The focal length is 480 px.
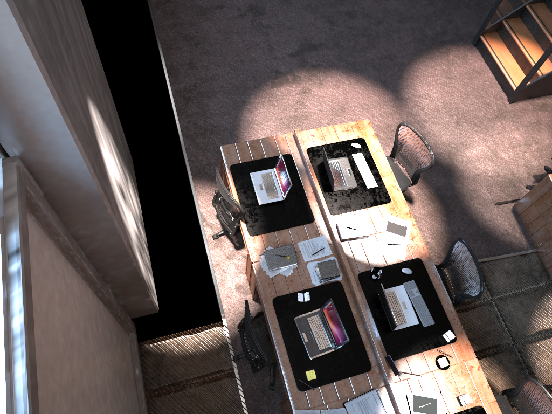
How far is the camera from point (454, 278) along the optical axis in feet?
15.7

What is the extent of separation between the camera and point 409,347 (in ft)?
14.1

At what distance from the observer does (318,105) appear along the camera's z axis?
21.1 ft

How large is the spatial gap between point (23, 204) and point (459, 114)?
19.4 feet

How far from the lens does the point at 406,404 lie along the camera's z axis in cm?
408

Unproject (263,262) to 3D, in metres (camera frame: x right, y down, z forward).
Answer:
(-0.12, 0.53, 4.55)

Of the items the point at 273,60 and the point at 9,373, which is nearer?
the point at 9,373

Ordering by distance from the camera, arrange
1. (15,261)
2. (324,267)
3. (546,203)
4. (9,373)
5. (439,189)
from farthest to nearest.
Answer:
(439,189)
(546,203)
(324,267)
(15,261)
(9,373)

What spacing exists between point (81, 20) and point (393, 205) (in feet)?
10.9

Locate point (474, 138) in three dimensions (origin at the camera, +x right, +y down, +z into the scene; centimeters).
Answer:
(266, -91, 641)

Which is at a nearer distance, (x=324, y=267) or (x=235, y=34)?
(x=324, y=267)

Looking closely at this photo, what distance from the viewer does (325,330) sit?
4.28 meters

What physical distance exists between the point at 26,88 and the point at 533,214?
219 inches

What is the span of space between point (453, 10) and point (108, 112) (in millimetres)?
6026

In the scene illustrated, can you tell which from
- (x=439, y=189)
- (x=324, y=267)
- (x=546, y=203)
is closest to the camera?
(x=324, y=267)

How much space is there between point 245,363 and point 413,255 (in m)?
1.99

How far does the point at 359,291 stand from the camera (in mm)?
4508

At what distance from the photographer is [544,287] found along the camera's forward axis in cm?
551

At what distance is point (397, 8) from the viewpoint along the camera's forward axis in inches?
295

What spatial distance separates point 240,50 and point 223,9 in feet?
2.79

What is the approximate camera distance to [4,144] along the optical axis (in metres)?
2.11

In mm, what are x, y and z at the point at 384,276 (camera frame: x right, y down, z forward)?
(1038, 670, 4591)

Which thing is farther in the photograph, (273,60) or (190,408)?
(273,60)
